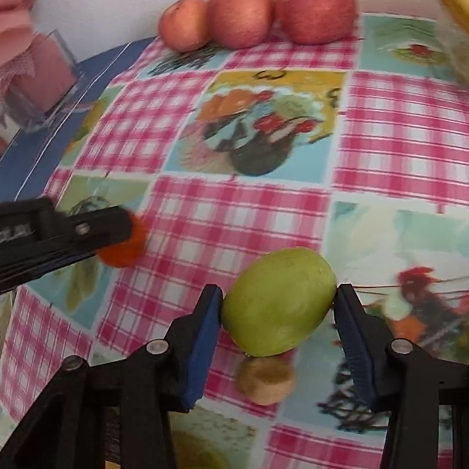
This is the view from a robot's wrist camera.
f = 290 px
(1) The green fruit seen at column 280, row 298 and the small brown round fruit seen at column 182, row 27: which one is nearer to the camera?
Solution: the green fruit
(2) Looking at the green fruit seen at column 280, row 298, how wide is it? (in centimetres) Round it.
Solution: 5 cm
